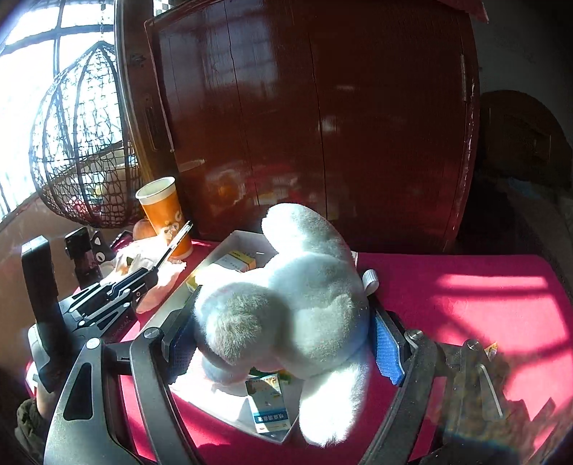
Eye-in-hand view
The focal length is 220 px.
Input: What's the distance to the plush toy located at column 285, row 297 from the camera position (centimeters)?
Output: 9.3 centimeters
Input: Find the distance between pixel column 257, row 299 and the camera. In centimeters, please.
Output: 8.8 centimeters
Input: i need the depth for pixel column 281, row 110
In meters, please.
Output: 0.299 meters
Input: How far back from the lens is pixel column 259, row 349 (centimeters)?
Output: 8.2 centimeters
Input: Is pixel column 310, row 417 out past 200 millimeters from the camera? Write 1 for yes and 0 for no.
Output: 0
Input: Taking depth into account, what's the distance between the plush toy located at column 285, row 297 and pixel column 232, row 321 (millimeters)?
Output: 25 millimeters
